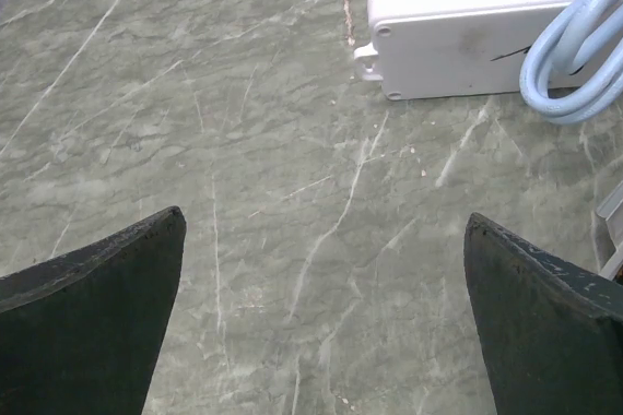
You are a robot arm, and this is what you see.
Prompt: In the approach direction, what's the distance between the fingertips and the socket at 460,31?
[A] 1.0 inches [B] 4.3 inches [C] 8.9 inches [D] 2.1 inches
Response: B

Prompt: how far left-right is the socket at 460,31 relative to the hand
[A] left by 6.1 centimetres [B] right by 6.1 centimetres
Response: B

